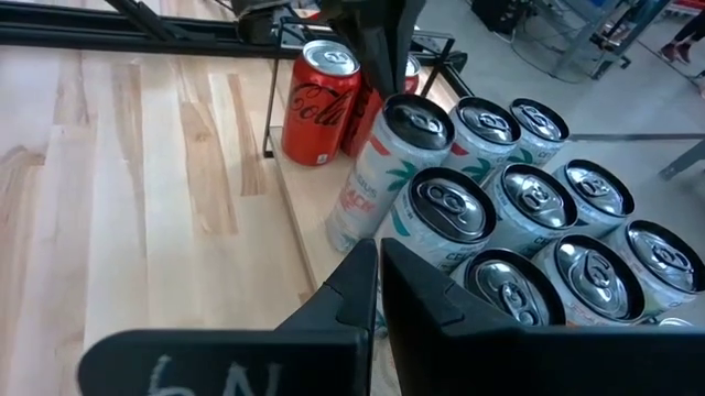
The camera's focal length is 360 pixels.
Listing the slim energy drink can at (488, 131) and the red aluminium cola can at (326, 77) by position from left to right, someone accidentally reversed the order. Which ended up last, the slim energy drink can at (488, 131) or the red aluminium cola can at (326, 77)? the red aluminium cola can
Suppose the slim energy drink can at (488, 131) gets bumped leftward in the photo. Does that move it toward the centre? yes
